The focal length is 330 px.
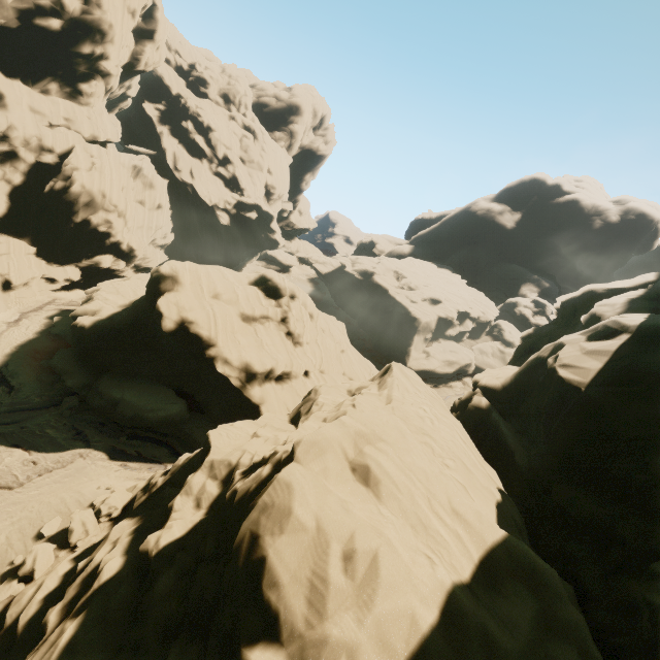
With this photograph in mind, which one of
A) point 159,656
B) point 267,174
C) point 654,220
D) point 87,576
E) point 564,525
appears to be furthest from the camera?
point 654,220

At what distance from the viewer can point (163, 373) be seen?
83.4 feet

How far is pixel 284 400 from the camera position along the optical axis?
81.5 feet

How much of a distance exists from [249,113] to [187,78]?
1238 centimetres

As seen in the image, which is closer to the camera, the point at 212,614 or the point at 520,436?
the point at 212,614

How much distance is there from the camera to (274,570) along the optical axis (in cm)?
726

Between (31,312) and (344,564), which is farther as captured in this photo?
(31,312)

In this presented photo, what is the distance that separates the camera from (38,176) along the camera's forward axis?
34125 mm

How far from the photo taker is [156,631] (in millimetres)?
8250

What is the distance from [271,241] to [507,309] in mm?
46468

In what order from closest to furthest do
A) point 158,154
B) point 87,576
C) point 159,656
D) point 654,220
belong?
point 159,656
point 87,576
point 158,154
point 654,220

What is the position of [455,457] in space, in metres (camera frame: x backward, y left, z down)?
(-12.12, -4.60, 4.68)

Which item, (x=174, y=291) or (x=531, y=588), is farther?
(x=174, y=291)

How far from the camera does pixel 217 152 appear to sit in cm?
5788

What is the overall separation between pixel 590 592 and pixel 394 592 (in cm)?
819

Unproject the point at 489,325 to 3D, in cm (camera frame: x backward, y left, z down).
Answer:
(-5872, -2835, -83)

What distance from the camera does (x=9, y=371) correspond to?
2464 centimetres

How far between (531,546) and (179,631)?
46.4 feet

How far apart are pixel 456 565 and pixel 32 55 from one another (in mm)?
53584

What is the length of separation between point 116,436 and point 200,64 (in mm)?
72422

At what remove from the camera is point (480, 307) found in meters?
58.1

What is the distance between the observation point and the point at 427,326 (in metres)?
51.6

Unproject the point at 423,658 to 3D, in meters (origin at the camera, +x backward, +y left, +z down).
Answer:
(-6.32, -1.79, 6.29)
